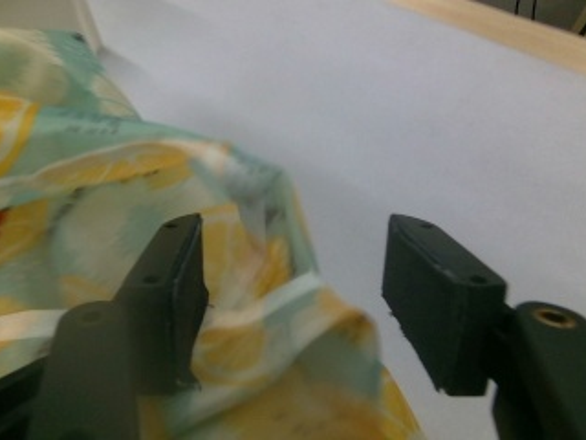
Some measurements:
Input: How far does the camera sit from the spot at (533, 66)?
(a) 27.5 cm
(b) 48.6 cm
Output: (a)
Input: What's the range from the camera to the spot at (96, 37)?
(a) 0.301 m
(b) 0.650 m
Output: (a)
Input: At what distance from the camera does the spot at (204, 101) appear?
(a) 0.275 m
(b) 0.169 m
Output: (a)
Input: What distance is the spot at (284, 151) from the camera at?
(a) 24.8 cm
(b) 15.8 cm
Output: (a)
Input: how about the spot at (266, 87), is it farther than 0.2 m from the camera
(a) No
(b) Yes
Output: (b)
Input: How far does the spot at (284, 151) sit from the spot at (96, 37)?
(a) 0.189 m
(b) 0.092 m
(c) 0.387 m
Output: (a)
